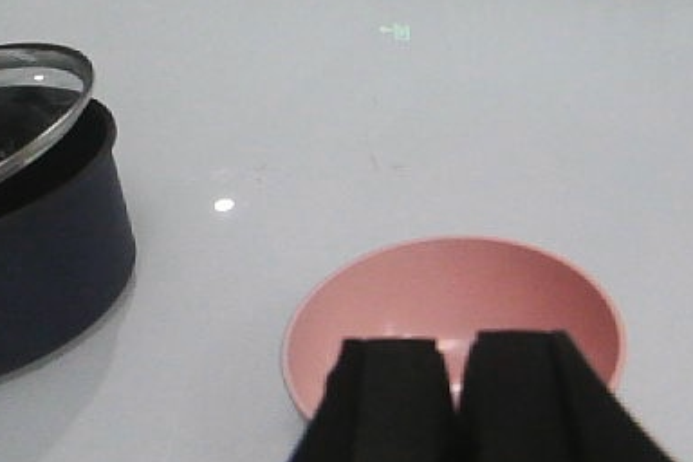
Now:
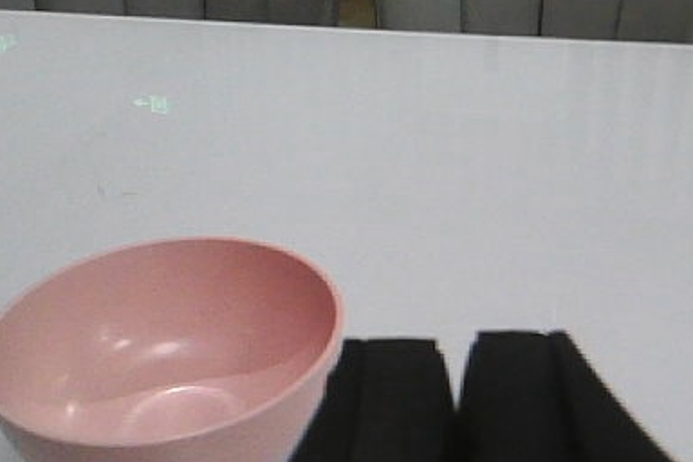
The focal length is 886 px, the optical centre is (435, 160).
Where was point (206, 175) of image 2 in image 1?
[469, 150]
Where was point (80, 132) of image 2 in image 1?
[352, 98]
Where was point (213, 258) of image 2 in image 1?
[488, 259]
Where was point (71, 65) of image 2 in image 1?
[341, 26]
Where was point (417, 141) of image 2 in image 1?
[685, 121]
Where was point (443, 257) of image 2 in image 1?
out of view
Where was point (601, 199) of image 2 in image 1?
out of view
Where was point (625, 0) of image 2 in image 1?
out of view
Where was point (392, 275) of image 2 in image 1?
[661, 277]
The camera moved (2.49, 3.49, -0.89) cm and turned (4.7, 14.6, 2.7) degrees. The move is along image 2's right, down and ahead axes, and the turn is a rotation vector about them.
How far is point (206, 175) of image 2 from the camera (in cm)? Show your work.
Match in image 1: (469, 150)
Lens distortion: small
Without the rotation = (469, 150) rotated by (-4.7, -14.6, -2.7) degrees = (241, 228)
Shift in y = 228 - 175 = 53 px
Pixels from centre = 228 - 160 = 68 px
Depth = (focal length * move down - pixels from centre * move ahead) / shift = (886 * 3.49 - 68 * (-0.89)) / 53 = (3092.14 - (-60.52)) / 53 = 3152.66 / 53 = 59.5 cm
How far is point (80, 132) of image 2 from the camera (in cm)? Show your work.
Match in image 1: (352, 98)
Lens distortion: small
Without the rotation = (352, 98) rotated by (-4.7, -14.6, -2.7) degrees = (112, 179)
Shift in y = 179 - 132 = 47 px
Pixels from centre = 179 - 160 = 19 px
Depth = (focal length * move down - pixels from centre * move ahead) / shift = (886 * 3.49 - 19 * (-0.89)) / 47 = (3092.14 - (-16.91)) / 47 = 3109.05 / 47 = 66.2 cm
